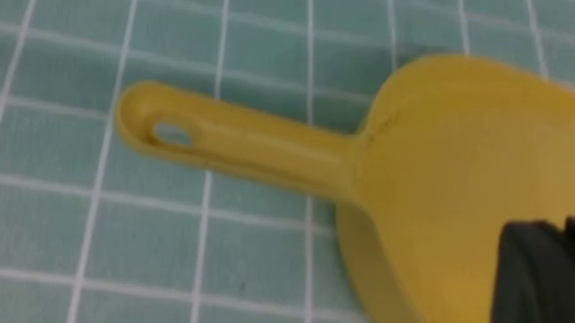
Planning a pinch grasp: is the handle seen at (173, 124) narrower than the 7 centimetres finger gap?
Yes
